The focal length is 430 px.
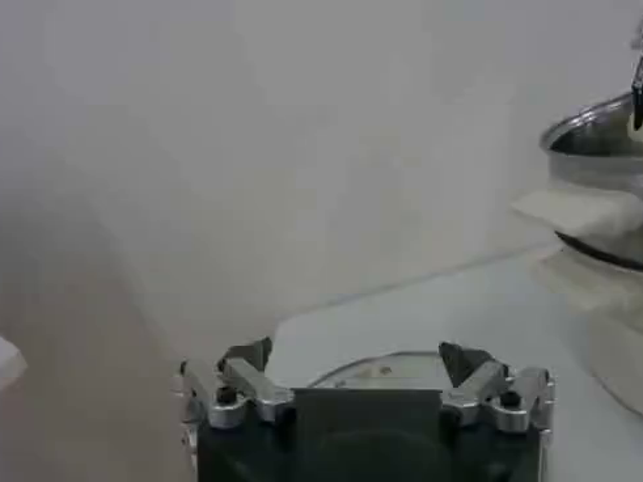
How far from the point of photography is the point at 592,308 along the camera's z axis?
274 millimetres

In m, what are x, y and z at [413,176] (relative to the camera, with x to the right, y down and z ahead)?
(0.135, -0.095, 0.631)

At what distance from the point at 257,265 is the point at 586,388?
0.481m

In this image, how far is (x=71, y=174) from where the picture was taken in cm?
66.9

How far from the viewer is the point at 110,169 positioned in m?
0.662

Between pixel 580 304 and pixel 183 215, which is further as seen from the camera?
pixel 183 215

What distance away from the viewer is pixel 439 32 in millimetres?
558

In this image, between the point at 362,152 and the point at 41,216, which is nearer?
the point at 362,152

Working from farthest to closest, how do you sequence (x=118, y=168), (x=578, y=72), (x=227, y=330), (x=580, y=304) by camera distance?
(x=227, y=330) → (x=118, y=168) → (x=578, y=72) → (x=580, y=304)

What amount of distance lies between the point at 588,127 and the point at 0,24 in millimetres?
737

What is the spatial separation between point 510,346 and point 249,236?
407 millimetres

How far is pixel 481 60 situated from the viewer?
56.6 centimetres

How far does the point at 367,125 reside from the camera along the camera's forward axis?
2.004ft

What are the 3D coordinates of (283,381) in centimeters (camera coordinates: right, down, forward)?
(-5.0, 18.6, 57.3)

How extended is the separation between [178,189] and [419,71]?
1.284 ft

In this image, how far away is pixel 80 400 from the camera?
840 millimetres

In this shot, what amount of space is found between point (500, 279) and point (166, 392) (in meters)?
0.629

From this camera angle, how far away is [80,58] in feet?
1.986

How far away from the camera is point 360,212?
0.660 m

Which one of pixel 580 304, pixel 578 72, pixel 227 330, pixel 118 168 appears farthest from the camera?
pixel 227 330

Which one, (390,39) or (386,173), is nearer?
(390,39)

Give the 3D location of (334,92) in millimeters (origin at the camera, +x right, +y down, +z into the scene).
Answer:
(19, -206, 598)

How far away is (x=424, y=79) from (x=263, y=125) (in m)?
0.233
